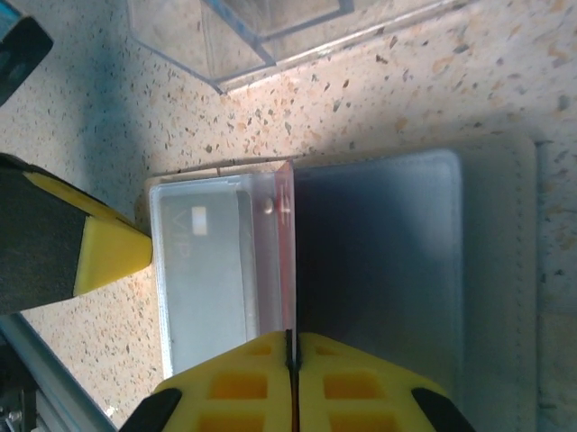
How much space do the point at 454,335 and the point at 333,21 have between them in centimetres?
9.6

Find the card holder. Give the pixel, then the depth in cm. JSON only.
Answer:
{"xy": [388, 261], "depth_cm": 9.7}

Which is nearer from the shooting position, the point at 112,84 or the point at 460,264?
the point at 460,264

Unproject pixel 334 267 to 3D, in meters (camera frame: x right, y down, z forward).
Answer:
(0.014, 0.015, 0.108)

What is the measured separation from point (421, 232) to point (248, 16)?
0.098 metres

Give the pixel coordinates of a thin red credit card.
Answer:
[288, 261]

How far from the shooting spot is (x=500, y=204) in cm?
8.3

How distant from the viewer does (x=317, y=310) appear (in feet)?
0.368

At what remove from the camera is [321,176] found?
0.357ft

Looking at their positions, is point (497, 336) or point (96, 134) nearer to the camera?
point (497, 336)

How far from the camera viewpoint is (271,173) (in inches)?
4.87

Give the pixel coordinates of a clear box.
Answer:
[261,31]

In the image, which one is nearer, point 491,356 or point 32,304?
point 491,356

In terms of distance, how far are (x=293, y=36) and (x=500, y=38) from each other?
0.062 meters

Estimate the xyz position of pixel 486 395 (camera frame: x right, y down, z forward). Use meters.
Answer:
(0.050, 0.045, 0.088)

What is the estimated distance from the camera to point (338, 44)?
10.7 centimetres

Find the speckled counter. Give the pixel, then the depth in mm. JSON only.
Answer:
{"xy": [406, 81], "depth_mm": 95}

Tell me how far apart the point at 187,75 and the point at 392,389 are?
0.469 ft

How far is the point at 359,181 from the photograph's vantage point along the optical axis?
0.101 metres

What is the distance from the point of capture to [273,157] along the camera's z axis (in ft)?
0.414

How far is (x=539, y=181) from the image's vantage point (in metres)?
0.079
